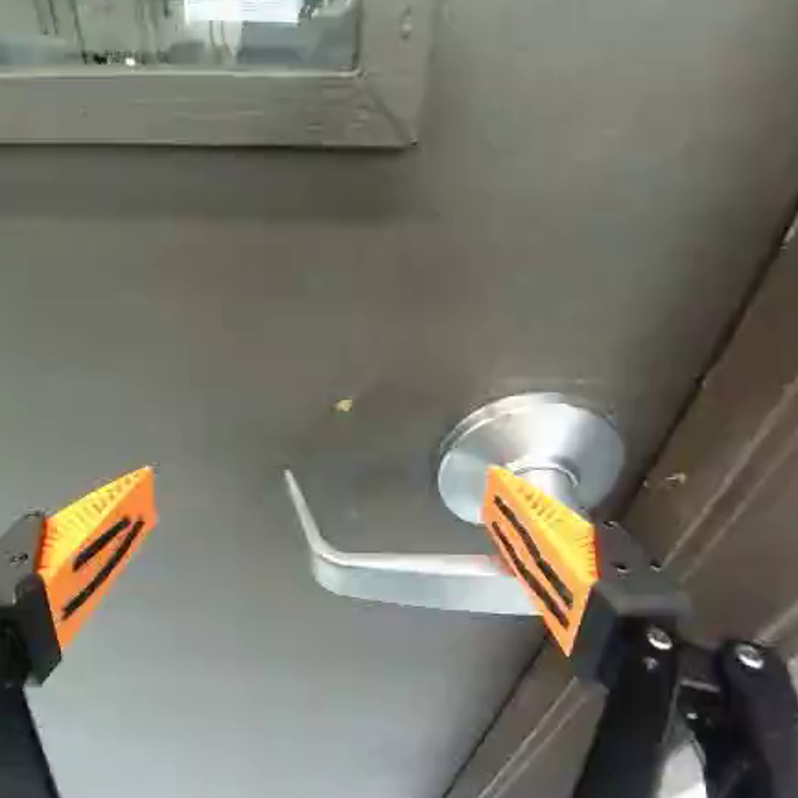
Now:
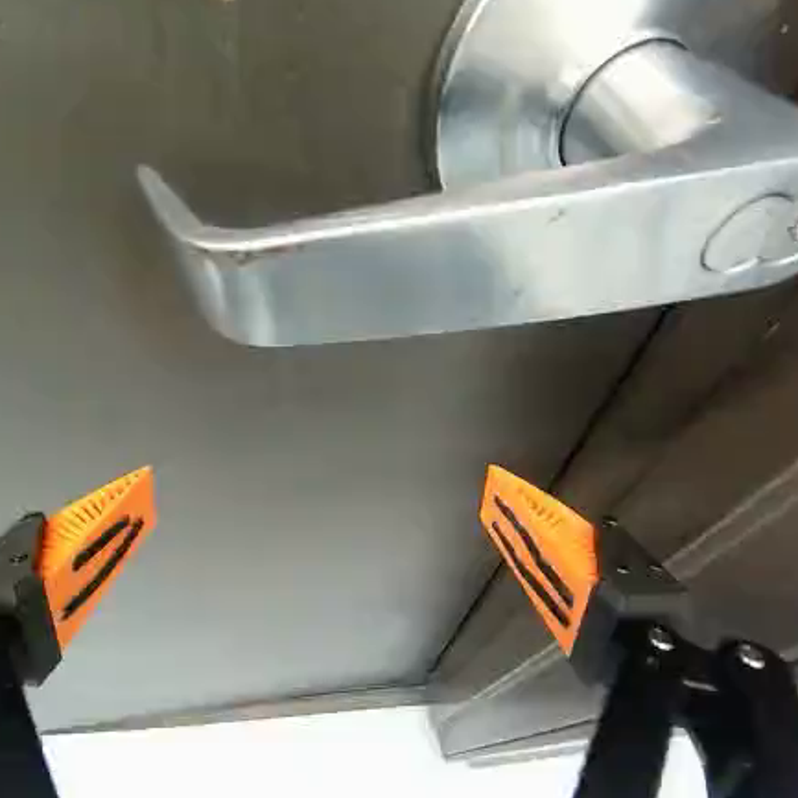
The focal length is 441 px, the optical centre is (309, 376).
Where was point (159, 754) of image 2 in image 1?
out of view
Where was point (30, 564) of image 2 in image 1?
on the gripper
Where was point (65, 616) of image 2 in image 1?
on the gripper
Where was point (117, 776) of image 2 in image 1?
out of view
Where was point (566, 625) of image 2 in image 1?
on the gripper
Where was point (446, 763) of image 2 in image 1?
out of view
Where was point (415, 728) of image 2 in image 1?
out of view
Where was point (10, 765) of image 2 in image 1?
on the gripper
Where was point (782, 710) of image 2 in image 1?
on the gripper
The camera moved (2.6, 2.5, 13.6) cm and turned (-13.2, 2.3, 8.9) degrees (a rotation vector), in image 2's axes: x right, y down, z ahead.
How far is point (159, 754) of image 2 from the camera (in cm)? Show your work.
In image 1: out of view, so can't triangulate
Depth by eye: about 77.2 cm
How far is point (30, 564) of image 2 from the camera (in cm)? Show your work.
In image 1: it moves with the camera, so can't triangulate
Depth by eye: about 11.9 cm
